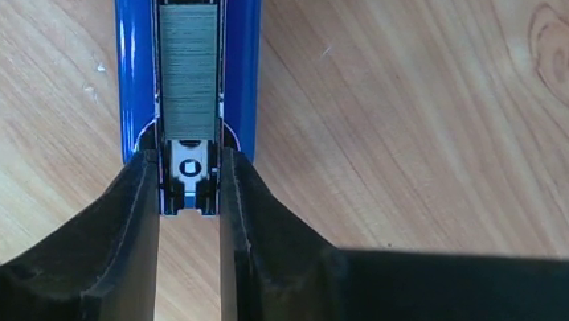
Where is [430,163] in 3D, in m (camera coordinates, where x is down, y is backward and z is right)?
(0.000, -0.176, 0.041)

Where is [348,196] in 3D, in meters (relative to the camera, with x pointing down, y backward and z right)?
(0.010, -0.179, 0.018)

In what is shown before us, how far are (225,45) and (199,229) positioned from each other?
6.7cm

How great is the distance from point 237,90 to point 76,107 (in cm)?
4.6

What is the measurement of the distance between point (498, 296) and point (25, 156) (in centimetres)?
14.8

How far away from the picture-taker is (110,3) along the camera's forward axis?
134 millimetres

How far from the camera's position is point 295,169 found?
0.561 ft

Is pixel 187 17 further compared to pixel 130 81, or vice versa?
pixel 130 81

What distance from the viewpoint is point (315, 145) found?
16.7 centimetres

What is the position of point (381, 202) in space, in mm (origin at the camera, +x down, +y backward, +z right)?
(12, -182, 28)

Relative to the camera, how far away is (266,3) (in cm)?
14.0

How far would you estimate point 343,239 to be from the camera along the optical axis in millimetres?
189

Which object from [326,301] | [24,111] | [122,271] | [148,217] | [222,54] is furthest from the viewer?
[24,111]

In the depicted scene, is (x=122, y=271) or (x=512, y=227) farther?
(x=512, y=227)

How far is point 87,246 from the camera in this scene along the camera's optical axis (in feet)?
0.270

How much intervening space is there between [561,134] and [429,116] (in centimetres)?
3.9

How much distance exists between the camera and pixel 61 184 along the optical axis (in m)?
0.163

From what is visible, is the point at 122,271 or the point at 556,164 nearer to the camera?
the point at 122,271

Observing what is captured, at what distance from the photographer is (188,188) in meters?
0.140

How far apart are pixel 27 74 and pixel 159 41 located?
0.049 meters

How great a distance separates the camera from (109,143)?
0.157m

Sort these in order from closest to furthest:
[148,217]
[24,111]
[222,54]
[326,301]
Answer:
[326,301], [148,217], [222,54], [24,111]

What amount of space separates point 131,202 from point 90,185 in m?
0.069
